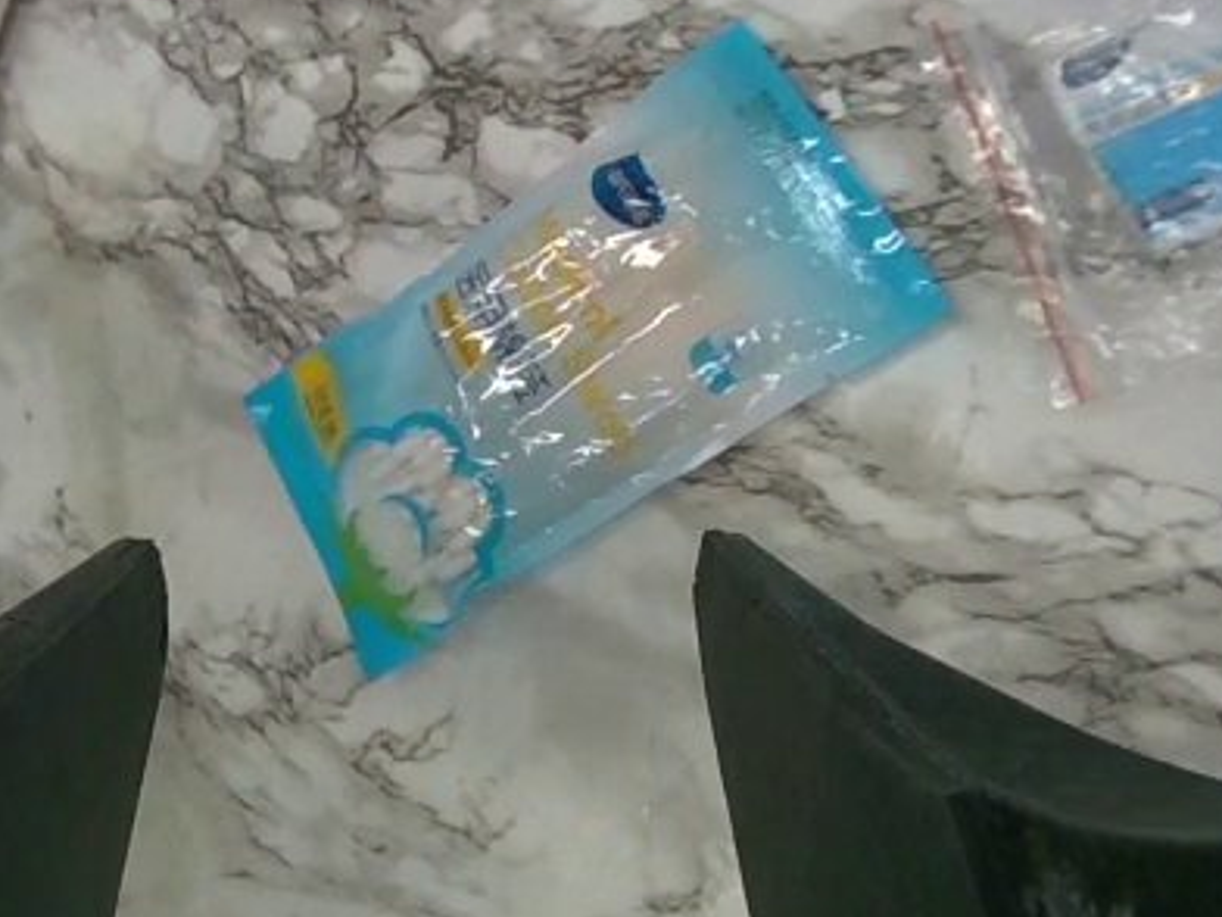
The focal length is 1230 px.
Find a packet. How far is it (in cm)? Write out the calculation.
Location: (687, 282)
Endpoints: (305, 525), (845, 165)
Size in the image = √((845 − 305)² + (525 − 165)²) = 649 px
Physical size ≈ 17.4 cm
Distance = focal length × physical size / size in the image = 1230 × 17.4 / 649 = 33.0 cm
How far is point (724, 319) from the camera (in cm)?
29.5
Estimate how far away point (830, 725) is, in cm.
9.2
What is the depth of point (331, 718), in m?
0.347
